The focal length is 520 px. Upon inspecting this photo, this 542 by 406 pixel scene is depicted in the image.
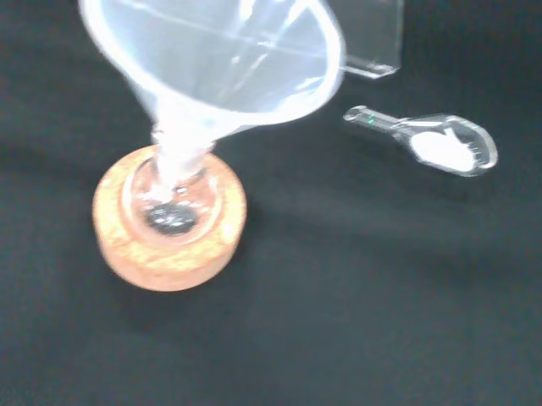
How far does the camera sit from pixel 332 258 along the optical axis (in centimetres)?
31.4

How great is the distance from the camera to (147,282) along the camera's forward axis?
274mm

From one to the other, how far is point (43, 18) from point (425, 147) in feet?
0.905

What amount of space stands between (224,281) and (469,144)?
0.654ft

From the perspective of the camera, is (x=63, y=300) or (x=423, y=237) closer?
(x=63, y=300)

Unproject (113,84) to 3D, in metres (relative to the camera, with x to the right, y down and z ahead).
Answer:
(-0.105, -0.079, 0.341)

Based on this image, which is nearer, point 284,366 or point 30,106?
point 284,366

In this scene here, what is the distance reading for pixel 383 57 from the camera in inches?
15.98

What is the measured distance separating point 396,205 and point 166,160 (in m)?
0.171

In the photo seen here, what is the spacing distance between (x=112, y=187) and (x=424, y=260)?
0.633ft

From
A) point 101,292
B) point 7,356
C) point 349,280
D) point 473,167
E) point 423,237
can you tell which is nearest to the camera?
point 7,356

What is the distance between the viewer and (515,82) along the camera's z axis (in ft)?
1.397

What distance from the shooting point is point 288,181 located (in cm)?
33.4

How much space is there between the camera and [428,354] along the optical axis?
298 millimetres

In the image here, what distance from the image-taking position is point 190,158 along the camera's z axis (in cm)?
22.6

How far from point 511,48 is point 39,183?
387 millimetres

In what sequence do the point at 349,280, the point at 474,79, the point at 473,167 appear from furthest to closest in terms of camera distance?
the point at 474,79 → the point at 473,167 → the point at 349,280

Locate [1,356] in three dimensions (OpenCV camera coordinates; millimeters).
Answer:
(-131, 74, 251)

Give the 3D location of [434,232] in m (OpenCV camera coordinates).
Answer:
(0.105, 0.019, 0.339)

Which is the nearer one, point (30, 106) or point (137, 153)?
point (137, 153)

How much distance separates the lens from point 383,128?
35.9 centimetres

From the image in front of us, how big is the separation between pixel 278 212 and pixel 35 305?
0.471 feet

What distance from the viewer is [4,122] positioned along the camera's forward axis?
31.1 cm
